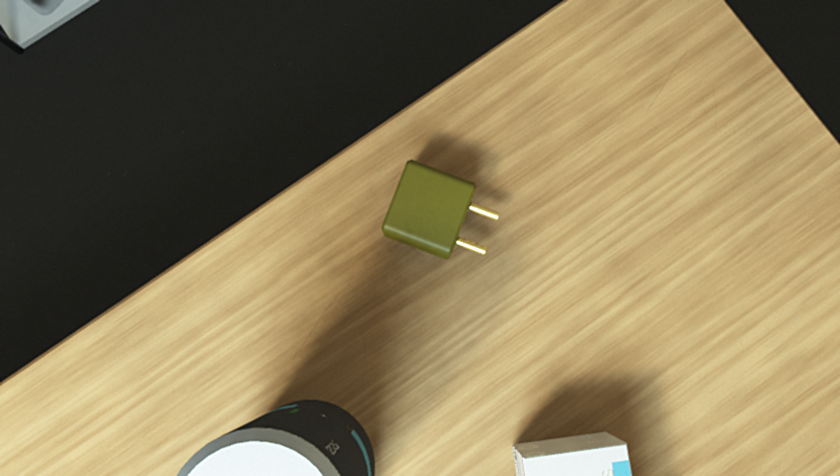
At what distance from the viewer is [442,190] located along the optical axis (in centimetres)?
35.5

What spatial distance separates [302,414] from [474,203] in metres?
0.136

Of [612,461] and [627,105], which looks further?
[627,105]

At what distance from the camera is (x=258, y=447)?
245mm

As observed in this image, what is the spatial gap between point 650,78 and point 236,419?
0.928 ft

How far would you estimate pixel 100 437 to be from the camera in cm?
36.5

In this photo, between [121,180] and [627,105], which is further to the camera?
[121,180]

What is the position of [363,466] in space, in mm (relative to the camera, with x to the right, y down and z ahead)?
(-24, 97, 305)

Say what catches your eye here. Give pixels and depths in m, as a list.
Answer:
- charger (432, 210): 0.354 m

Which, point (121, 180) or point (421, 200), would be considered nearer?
point (421, 200)

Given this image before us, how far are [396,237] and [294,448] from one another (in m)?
0.137

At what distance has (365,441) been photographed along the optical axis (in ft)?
1.119

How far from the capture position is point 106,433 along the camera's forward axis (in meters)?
0.365

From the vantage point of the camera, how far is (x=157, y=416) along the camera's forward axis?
0.366 meters

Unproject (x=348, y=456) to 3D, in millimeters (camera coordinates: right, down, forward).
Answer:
(-28, 85, 281)

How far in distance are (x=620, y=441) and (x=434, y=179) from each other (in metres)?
0.151

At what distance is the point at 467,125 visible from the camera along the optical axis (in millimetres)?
386

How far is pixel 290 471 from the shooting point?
24.4 cm
